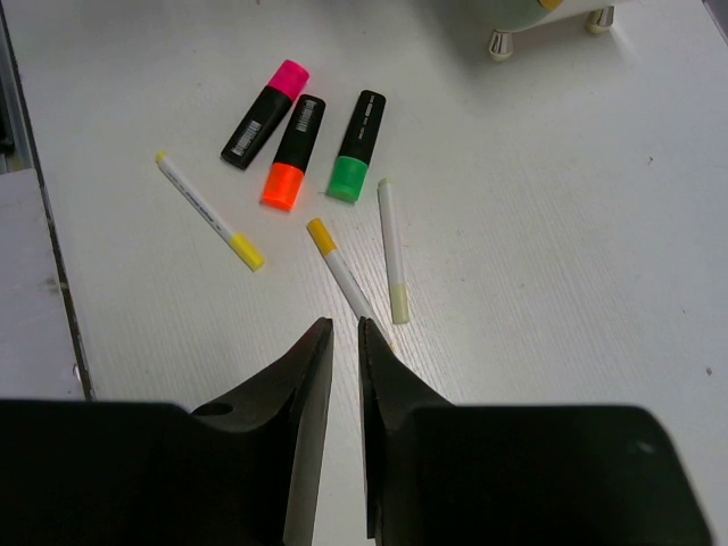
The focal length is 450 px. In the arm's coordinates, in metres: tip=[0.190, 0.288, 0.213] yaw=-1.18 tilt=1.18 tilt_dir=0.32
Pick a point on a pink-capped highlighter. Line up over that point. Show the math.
Pink-capped highlighter: at (287, 84)
Where the gripper would land: (313, 374)
Error right in the image ≈ -0.034 m
Error up in the image ≈ 0.239 m
Image right, in the arm's axes = (cos(yaw), sin(yaw)) = (cos(-1.18), sin(-1.18)) = (0.381, -0.925)
Image up, in the arm's axes = (-sin(yaw), cos(yaw)) = (0.925, 0.381)
Move = error right × image right + error up × image up = -0.034 × (0.381, -0.925) + 0.239 × (0.925, 0.381) = (0.208, 0.123) m
Goal = tip + move = (0.190, 0.288) + (0.208, 0.123) = (0.398, 0.411) m
Distance to move = √(0.208² + 0.123²) = 0.242 m
Lined up before the move (within 0.02 m)? 0.242 ≥ 0.02, so no
